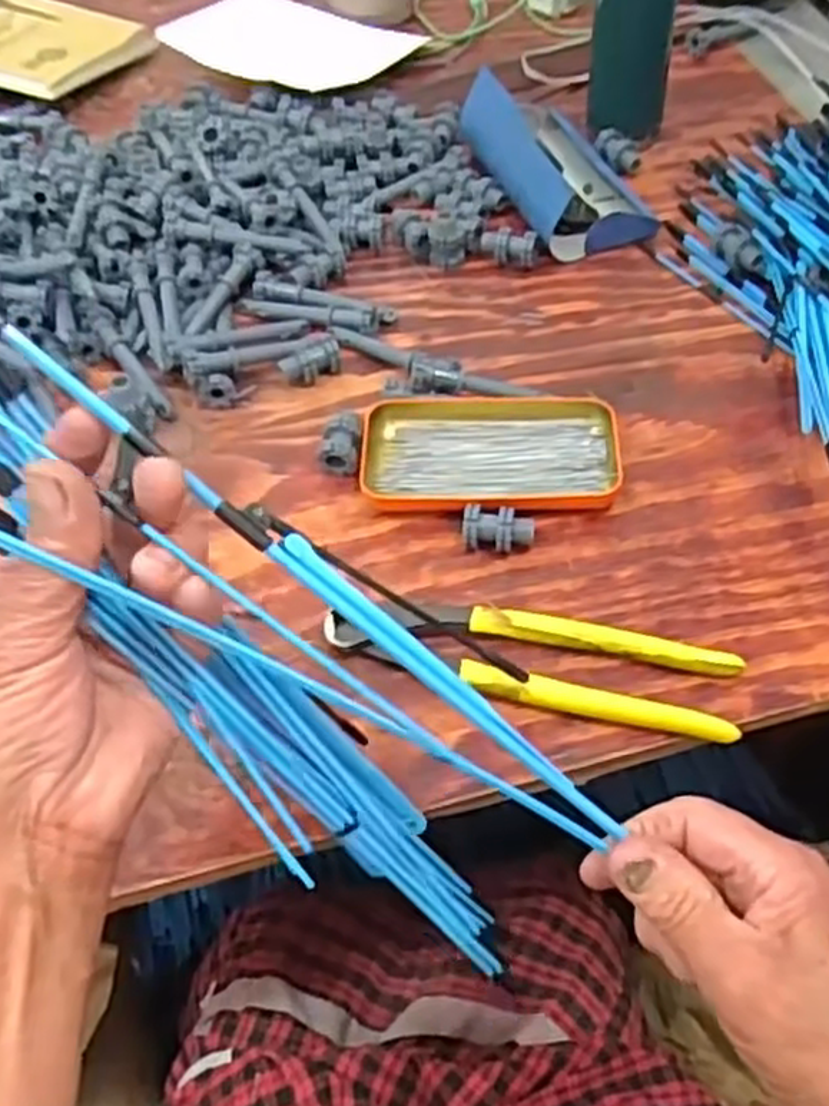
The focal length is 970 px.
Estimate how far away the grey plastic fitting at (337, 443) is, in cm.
56.4
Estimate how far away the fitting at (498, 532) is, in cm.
52.5
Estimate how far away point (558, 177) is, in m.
0.689
